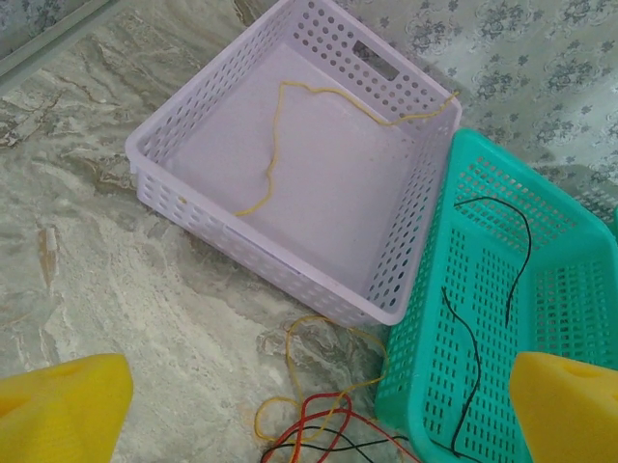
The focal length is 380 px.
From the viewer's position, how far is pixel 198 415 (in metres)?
0.292

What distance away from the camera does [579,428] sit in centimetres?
7.0

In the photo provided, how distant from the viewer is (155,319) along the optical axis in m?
0.307

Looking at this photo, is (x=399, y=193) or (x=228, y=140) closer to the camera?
(x=228, y=140)

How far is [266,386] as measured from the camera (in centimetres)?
32.3

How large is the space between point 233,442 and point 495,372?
0.305 m

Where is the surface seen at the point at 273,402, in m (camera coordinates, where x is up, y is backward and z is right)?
(-0.145, -0.319, -0.034)

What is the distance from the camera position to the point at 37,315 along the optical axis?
27.4 centimetres

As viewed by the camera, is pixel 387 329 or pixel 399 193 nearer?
pixel 387 329

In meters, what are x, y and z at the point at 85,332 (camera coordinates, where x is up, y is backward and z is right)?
(-0.075, -0.282, -0.172)

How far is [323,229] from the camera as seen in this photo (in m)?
0.412

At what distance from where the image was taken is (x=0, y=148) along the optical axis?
30.9 cm

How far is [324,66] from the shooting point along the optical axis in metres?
0.512

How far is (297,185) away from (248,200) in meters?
0.062

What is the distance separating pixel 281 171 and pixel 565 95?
0.398 meters

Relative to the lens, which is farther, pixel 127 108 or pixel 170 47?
pixel 170 47

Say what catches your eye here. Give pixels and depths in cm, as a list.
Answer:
- lilac basket [193,207]: 29.5 cm

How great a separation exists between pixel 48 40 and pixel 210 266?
0.280 m
